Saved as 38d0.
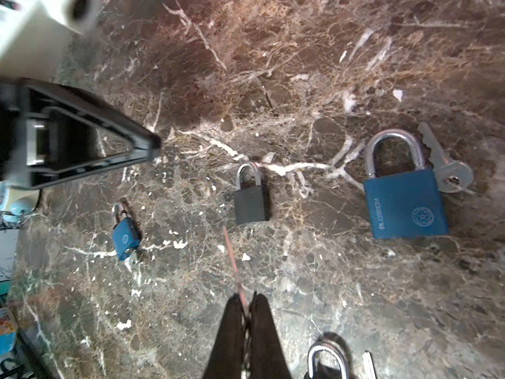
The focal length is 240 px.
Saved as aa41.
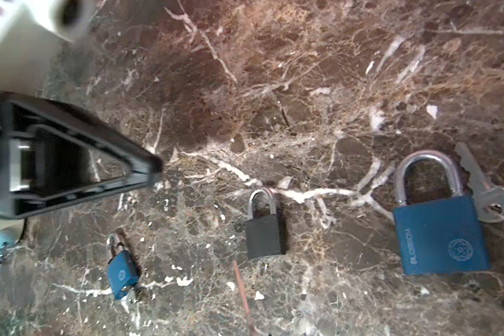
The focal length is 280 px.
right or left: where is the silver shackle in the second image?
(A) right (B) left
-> (A)
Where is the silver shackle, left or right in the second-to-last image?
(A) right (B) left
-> (A)
